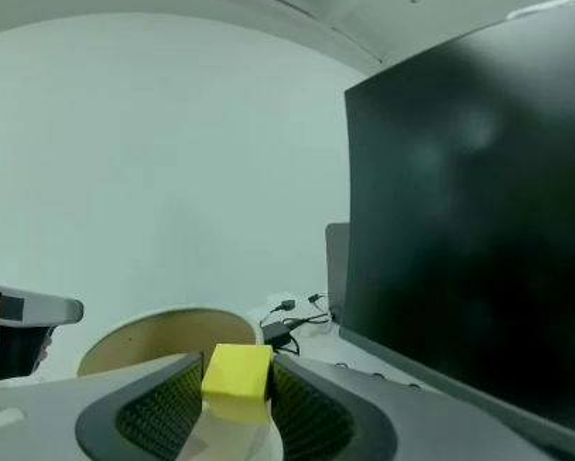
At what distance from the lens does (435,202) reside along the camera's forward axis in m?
0.18

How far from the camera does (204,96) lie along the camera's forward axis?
1.13 meters

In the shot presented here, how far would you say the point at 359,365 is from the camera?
35.3cm

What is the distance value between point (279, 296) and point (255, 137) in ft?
3.48

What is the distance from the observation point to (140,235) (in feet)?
2.99

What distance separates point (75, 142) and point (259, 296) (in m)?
1.37

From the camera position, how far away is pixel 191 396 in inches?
3.11

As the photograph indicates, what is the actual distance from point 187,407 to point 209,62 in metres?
1.66

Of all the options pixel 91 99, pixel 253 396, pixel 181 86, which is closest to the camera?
pixel 253 396

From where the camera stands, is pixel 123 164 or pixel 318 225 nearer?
pixel 123 164

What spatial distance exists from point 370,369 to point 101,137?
1.39 meters

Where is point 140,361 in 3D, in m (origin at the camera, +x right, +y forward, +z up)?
(-0.173, 0.190, -0.159)

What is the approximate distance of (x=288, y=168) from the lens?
147.1cm

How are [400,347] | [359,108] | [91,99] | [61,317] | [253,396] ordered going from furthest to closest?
[91,99] → [359,108] → [400,347] → [61,317] → [253,396]

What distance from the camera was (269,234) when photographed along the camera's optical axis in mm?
1364

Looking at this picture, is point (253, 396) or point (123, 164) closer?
point (253, 396)

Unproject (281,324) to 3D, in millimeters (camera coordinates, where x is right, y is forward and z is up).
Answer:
(-8, 445, -207)

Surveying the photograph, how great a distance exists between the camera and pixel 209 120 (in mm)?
1149

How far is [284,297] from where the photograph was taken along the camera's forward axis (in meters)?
0.64

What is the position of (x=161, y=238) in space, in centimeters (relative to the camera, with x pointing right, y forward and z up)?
(-64.3, 97.5, -3.1)

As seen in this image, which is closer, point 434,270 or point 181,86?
point 434,270

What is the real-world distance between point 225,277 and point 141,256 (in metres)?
0.48

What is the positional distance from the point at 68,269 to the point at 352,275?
1.20 meters
